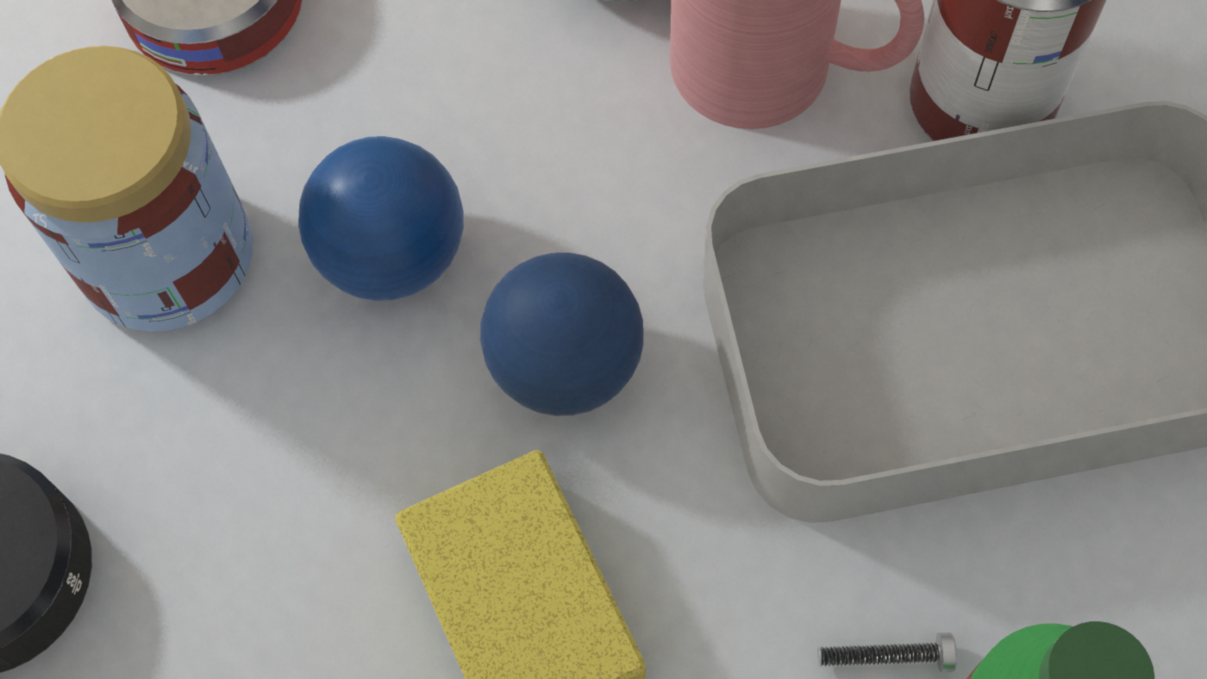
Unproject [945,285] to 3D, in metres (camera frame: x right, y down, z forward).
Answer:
(0.147, -0.023, 0.703)

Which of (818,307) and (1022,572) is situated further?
(818,307)

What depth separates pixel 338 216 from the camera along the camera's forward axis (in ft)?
2.148

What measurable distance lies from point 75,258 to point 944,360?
0.357 meters

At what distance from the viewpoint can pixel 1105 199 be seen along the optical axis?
71.7 centimetres

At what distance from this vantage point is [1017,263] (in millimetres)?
706

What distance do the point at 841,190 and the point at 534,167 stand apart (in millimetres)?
138

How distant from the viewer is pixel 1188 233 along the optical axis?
0.710 metres

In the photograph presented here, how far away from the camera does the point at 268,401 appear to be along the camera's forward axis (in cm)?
69.2

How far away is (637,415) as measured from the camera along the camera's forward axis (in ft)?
2.248

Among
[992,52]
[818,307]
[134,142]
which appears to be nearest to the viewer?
[134,142]

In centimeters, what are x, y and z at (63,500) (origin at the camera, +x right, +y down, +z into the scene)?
(-21.4, 6.4, 64.6)

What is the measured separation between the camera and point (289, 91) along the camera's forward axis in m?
0.754

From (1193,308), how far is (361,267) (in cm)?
35.1

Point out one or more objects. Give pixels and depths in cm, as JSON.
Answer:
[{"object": "ball", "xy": [561, 333], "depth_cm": 63.1}]

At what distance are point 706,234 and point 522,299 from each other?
0.084 m

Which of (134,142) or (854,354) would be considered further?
(854,354)

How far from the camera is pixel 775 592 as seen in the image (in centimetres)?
65.3
